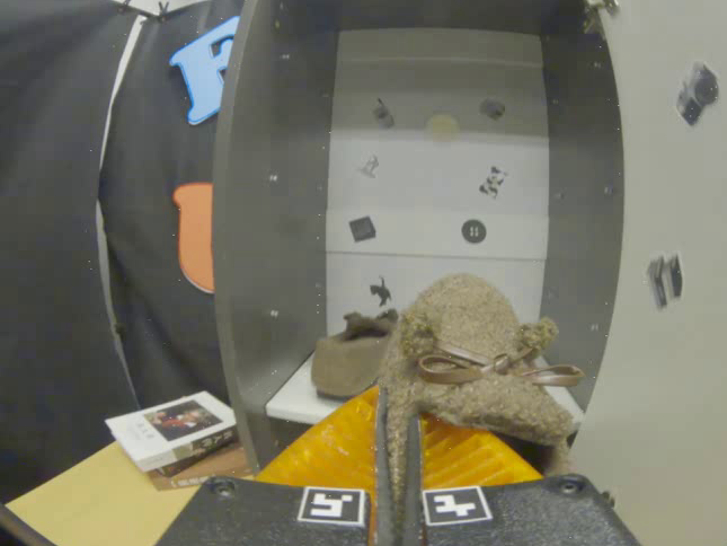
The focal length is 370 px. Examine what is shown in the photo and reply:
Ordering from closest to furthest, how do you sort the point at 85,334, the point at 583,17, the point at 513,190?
the point at 583,17 < the point at 513,190 < the point at 85,334

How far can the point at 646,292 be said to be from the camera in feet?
0.73

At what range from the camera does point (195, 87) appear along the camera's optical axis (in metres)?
0.81

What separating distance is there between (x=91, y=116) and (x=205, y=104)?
38.6 cm

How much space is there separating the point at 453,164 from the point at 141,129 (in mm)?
882

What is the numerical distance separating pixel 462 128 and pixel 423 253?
0.779ft

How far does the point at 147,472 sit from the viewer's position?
1.709 feet

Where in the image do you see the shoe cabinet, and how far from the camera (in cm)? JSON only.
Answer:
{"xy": [265, 207], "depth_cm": 37.2}

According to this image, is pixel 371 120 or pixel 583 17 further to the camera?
pixel 371 120

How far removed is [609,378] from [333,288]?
1.434 ft

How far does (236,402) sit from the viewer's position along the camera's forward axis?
34.1 cm

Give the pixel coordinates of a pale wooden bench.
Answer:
[97, 511]

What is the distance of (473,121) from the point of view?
518 millimetres

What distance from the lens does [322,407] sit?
383mm

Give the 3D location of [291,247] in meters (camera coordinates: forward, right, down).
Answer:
(0.450, -0.089, -0.035)

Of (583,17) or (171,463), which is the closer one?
(583,17)

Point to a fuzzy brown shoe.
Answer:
(478,364)

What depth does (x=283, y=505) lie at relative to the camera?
6.7cm

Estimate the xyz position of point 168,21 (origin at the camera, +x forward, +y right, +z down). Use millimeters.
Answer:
(801, -669, -922)

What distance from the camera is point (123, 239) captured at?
887mm
